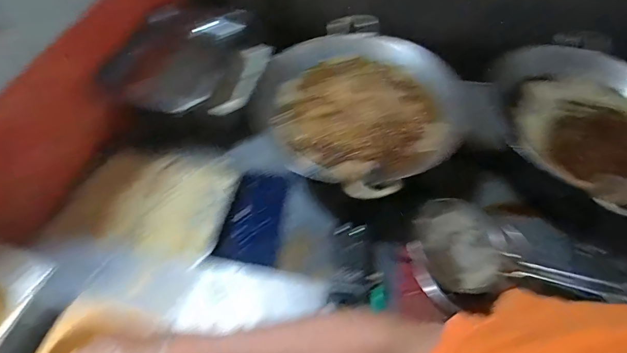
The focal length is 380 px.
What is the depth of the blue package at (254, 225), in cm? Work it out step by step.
Edge pixels: (262, 173), (243, 263)
Actual size: about 22.2 cm
Size in the image = sqrt((262 - 243)^2 + (263 - 173)^2) = 92 px
Depth = focal length * actual size / size in the image = 380 * 22.2 / 92 = 91.7 cm
